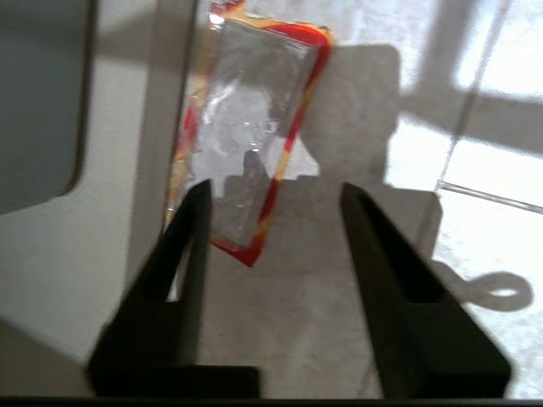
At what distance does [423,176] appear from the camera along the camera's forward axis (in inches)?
7.18

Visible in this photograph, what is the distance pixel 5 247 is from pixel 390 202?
23.5 cm

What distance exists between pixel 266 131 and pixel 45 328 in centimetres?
18.9

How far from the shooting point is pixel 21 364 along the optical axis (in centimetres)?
21.9

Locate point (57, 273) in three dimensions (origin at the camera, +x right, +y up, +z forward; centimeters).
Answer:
(-13.1, -4.3, 21.6)

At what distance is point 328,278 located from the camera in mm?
205

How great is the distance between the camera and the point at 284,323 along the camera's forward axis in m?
0.217

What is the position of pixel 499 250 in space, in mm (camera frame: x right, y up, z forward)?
(105, -22, 178)

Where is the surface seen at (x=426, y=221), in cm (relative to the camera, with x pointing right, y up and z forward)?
(7.5, -0.9, 18.5)

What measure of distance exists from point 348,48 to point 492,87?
66 mm

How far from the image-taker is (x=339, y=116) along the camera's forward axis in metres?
0.189

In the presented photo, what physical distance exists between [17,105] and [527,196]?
23.2 cm

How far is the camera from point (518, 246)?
0.575ft

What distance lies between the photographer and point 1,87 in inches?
5.84

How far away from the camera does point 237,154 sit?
8.15 inches

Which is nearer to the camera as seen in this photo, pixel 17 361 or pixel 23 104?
pixel 23 104

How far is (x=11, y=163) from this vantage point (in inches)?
6.43

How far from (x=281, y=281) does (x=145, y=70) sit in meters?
0.134

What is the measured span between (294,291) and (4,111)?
6.66 inches
